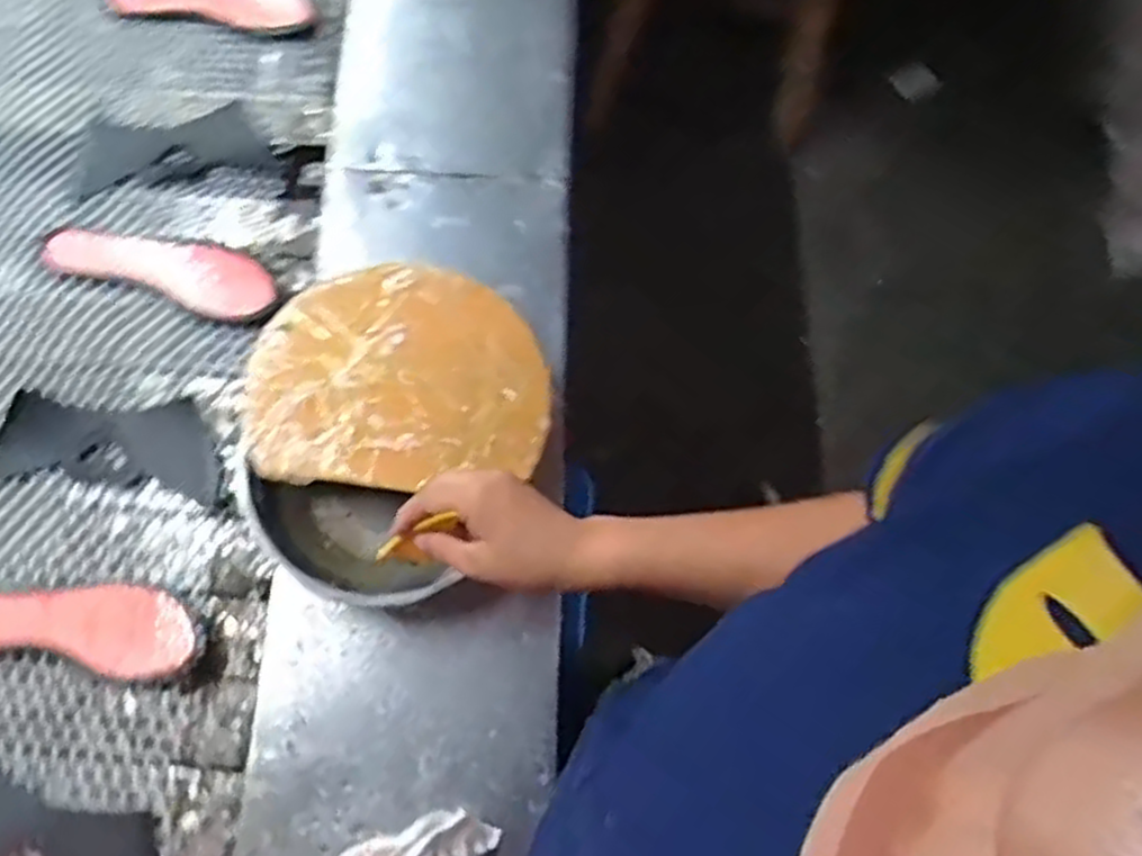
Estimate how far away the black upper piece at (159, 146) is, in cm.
91.1
